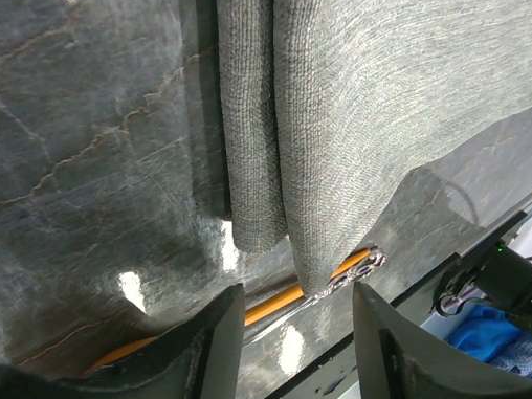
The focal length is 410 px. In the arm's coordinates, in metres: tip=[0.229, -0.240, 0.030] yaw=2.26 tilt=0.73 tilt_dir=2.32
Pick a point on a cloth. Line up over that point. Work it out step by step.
Cloth: at (353, 87)
Going straight down, the gripper lands at: (254, 253)
Error right in the picture ≈ 0.038 m
Error up in the picture ≈ 0.059 m
Picture right, in the arm's axes = (cos(yaw), sin(yaw)) = (cos(2.26), sin(2.26)) = (-0.636, 0.772)
Picture up, in the arm's axes = (-sin(yaw), cos(yaw)) = (-0.772, -0.636)
Move = error right × picture right + error up × picture up = 0.038 × (-0.636, 0.772) + 0.059 × (-0.772, -0.636) = (-0.070, -0.008) m
Goal = tip + move = (0.229, -0.240) + (-0.070, -0.008) = (0.159, -0.248) m
Length of the move = √((-0.070)² + (-0.008)²) = 0.070 m
Lined up before moving (within 0.02 m)? 0.070 ≥ 0.02, so no
